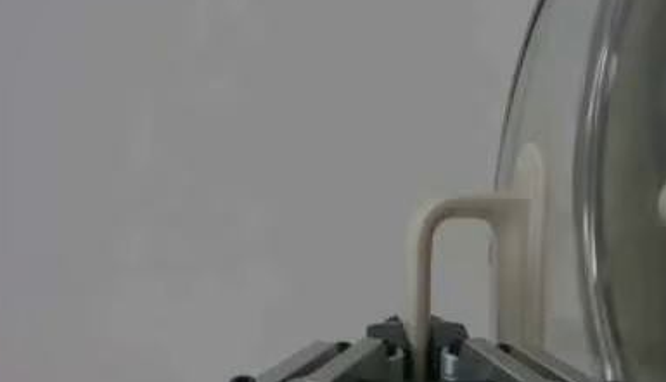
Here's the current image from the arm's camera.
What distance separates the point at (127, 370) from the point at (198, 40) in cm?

31.6cm

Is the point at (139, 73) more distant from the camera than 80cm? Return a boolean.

False

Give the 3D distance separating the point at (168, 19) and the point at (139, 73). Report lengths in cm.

5.8cm

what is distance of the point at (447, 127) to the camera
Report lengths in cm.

52.7cm

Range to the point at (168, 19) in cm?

55.4cm

